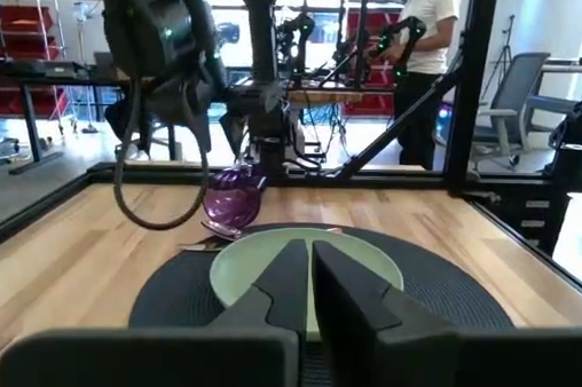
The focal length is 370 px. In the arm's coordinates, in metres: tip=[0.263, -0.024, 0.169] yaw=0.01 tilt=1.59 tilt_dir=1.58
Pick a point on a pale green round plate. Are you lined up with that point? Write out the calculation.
Pale green round plate: at (240, 263)
Spot straight below the gripper: below the picture
Error right in the picture ≈ -0.053 m
Error up in the picture ≈ 0.290 m
Picture right, in the arm's axes = (cos(yaw), sin(yaw)) = (cos(0.01), sin(0.01)) = (1.000, 0.010)
Picture up, in the arm's axes = (-sin(yaw), cos(yaw)) = (-0.010, 1.000)
Move = error right × picture right + error up × picture up = -0.053 × (1.000, 0.010) + 0.290 × (-0.010, 1.000) = (-0.056, 0.289) m
Target = tip + move = (0.263, -0.024) + (-0.056, 0.289) = (0.207, 0.265) m
Distance to move = √((-0.056)² + 0.289²) = 0.294 m
Lined up (within 0.02 m)? 0.294 ≥ 0.02, so no
